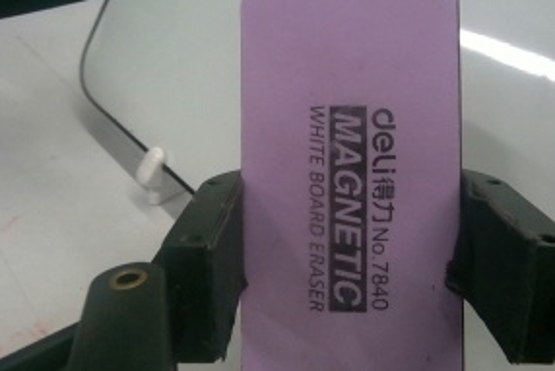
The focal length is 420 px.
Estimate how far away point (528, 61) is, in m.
0.146
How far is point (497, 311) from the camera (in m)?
0.078
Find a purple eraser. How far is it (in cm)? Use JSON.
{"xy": [350, 113], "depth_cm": 9.5}
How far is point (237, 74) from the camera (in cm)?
21.6
